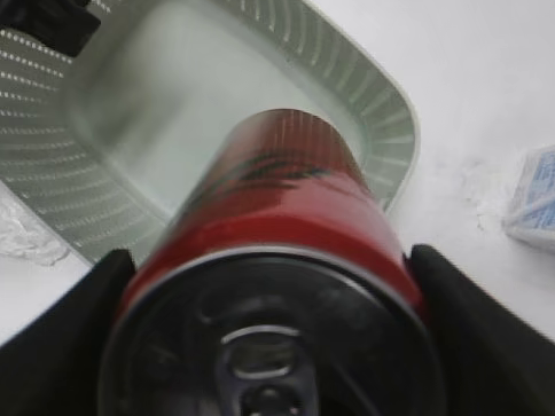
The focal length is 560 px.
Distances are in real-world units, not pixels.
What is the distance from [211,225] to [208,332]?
0.017 metres

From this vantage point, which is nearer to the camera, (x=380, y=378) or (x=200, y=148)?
(x=380, y=378)

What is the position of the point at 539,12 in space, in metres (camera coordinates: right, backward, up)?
(0.181, -0.385, 0.136)

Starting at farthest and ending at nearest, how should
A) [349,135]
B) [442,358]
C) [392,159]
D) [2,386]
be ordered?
[349,135] > [392,159] > [442,358] > [2,386]

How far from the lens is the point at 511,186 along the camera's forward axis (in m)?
0.382

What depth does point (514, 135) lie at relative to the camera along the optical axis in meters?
0.383

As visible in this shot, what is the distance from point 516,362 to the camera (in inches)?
3.11

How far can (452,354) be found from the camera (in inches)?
3.74

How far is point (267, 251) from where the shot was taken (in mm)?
81

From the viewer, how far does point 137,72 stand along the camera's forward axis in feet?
1.256

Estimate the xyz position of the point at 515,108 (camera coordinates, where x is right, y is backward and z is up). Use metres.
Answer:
(0.163, -0.384, 0.068)

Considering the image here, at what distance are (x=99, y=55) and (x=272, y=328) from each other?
335mm

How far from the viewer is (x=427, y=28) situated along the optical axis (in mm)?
387

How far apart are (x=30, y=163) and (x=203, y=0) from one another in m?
0.156

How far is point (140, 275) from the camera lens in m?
0.090

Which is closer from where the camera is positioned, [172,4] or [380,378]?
[380,378]

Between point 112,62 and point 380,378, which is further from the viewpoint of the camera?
point 112,62

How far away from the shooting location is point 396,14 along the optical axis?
1.272ft

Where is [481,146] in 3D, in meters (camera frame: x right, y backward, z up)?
(0.139, -0.384, 0.042)

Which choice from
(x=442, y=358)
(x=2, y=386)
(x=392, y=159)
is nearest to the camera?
(x=2, y=386)

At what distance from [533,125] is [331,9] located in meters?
0.160

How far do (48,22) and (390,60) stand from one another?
0.767 ft

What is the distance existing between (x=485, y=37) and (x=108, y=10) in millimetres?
254
